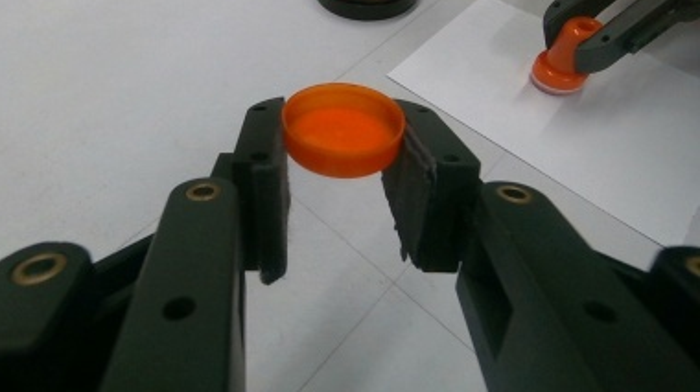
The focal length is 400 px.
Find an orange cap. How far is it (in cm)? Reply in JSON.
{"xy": [557, 80], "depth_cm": 20.1}
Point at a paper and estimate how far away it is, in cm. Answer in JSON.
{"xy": [608, 138], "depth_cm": 19.3}
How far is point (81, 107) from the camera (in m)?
0.212
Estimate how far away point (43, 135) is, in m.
0.203
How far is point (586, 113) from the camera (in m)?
0.202
